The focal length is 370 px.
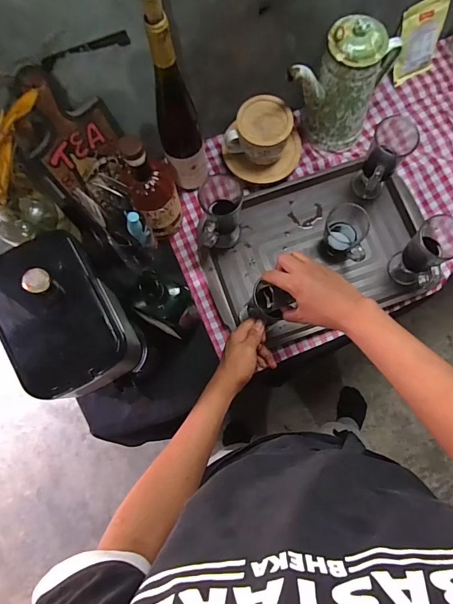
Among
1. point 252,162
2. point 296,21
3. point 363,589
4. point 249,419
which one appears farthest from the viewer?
point 249,419

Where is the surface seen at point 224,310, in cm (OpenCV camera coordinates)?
(-0.2, 1.8, 69.6)

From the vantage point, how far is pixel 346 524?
0.893ft

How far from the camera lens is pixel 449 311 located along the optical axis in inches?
52.82

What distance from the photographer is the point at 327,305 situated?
1.550ft

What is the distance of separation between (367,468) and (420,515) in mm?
78

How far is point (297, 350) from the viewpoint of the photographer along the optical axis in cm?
68.7

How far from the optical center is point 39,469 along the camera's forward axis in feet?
4.078

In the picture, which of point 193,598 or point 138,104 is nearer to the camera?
point 193,598

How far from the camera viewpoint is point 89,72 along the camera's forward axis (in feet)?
1.905

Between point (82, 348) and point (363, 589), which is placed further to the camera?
point (82, 348)

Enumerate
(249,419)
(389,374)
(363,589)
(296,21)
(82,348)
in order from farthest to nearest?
1. (249,419)
2. (296,21)
3. (82,348)
4. (389,374)
5. (363,589)

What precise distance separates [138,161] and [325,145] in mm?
392

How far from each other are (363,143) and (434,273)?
0.334 meters

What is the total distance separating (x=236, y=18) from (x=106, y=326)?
495 millimetres

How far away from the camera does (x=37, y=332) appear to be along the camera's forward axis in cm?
45.8

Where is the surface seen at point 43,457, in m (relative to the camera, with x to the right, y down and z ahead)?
(-0.628, 0.540, 1.260)

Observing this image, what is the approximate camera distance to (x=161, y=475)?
1.352 feet

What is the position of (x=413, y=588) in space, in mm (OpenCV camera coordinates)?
(112, 171, 201)

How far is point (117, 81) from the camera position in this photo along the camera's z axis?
0.616 metres

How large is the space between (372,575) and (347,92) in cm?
68.7

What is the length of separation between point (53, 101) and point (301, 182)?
0.453m
